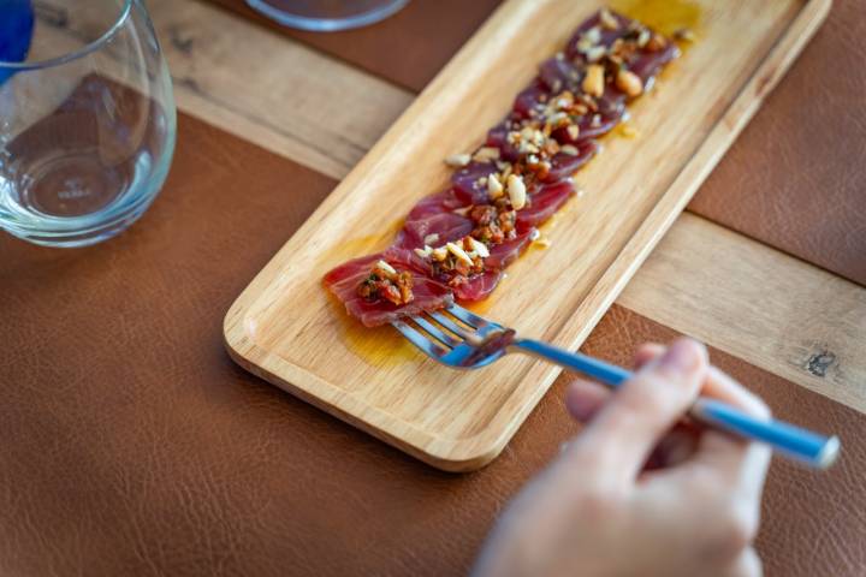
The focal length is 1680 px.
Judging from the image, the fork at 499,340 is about 20 centimetres long.
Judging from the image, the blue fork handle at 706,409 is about 12 centimetres long.
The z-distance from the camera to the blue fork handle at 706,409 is 61 centimetres.
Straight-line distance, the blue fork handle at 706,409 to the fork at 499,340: 14 centimetres.
